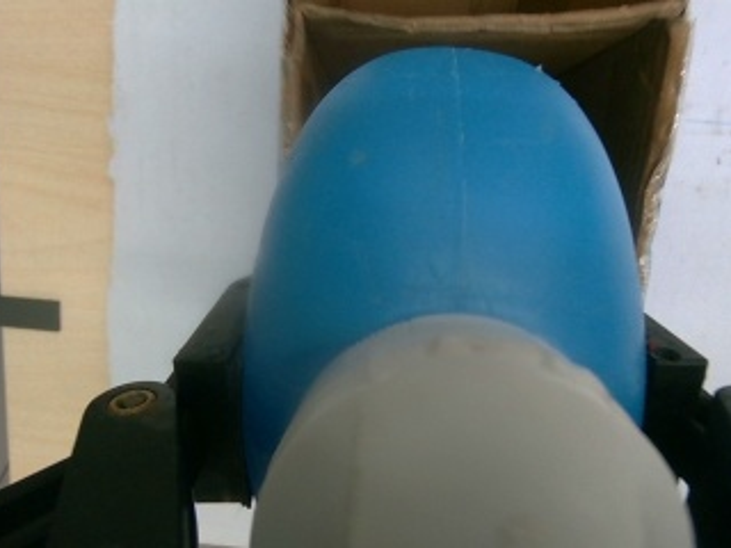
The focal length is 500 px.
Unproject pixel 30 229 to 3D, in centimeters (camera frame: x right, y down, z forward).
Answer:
(-21.3, -2.8, 31.1)

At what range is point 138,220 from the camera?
11.59 inches

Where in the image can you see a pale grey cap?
(464, 446)

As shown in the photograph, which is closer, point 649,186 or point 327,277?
point 327,277

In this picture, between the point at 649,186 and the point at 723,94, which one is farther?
the point at 723,94

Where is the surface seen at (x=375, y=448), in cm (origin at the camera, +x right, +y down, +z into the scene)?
(0.1, 2.0, 5.7)

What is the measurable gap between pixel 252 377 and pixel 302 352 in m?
0.013

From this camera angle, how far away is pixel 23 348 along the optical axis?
1.066 feet

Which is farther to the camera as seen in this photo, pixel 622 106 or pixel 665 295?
pixel 665 295

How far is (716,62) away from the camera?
0.906 feet

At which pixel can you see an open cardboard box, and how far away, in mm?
[323,35], 126 mm

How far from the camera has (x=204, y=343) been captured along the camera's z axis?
3.58 inches

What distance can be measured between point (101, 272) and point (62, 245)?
2.9 cm

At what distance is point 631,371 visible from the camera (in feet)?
0.275

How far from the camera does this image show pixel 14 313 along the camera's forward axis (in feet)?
1.052

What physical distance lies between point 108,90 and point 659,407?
0.326 meters

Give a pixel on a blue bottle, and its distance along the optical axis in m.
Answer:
(453, 206), 0.079 m

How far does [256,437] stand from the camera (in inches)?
3.37

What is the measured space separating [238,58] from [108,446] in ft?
0.852

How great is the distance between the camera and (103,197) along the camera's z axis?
1.014 feet
